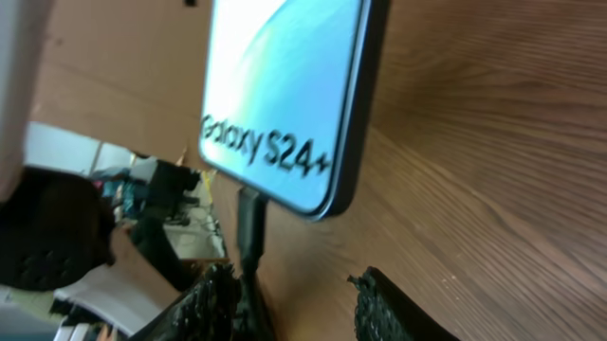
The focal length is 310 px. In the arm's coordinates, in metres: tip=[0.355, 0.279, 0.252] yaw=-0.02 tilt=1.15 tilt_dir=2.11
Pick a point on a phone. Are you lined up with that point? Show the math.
Phone: pixel (296, 47)
Going straight down, the gripper lands at: (547, 306)
Gap right in the picture: about 0.034 m (measured parallel to the ground, though from here the point appears left of the landing spot)
Gap up in the picture: about 0.050 m
Picture right, in the arm's axes = (cos(yaw), sin(yaw)) = (cos(-0.02), sin(-0.02)) = (1.000, -0.020)
Picture up, in the arm's axes = (-sin(yaw), cos(yaw)) = (0.020, 1.000)
Move = gap right * picture right + gap up * picture up = 0.034 * (1.000, -0.020) + 0.050 * (0.020, 1.000) = (0.035, 0.049) m
Target = tip + move = (0.355, 0.279) + (0.035, 0.049) = (0.390, 0.328) m
Distance to move = sqrt(0.035^2 + 0.049^2) = 0.060 m
Lined up (within 0.02 m)? 0.060 >= 0.02, so no
